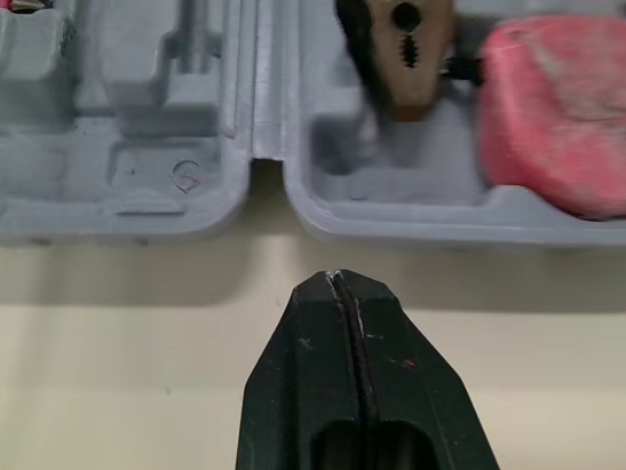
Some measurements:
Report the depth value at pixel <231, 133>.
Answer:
About 11.3 cm from the camera.
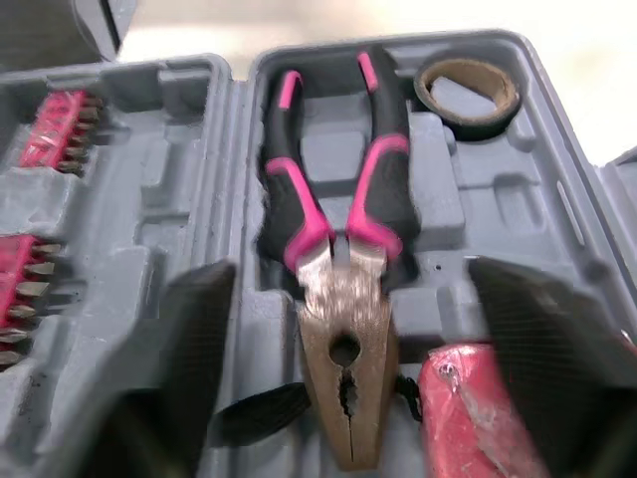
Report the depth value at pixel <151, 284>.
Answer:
About 13.1 cm from the camera.
